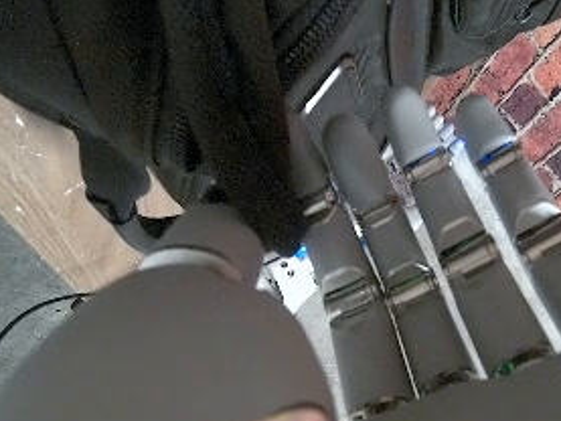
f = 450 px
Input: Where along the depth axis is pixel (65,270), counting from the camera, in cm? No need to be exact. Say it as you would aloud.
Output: forty-seven centimetres
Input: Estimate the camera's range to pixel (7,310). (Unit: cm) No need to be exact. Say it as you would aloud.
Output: eighty-nine centimetres
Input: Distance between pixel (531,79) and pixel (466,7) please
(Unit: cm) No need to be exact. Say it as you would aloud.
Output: sixty-five centimetres
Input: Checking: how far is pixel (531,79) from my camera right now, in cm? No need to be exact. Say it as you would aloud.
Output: seventy-nine centimetres
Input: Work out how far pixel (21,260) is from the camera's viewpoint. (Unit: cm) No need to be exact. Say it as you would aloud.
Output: ninety-two centimetres
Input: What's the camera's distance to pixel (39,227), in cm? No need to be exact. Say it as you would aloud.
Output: thirty-nine centimetres
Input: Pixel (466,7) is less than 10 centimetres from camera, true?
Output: no
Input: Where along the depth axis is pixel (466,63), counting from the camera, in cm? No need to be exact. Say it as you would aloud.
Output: thirty-three centimetres
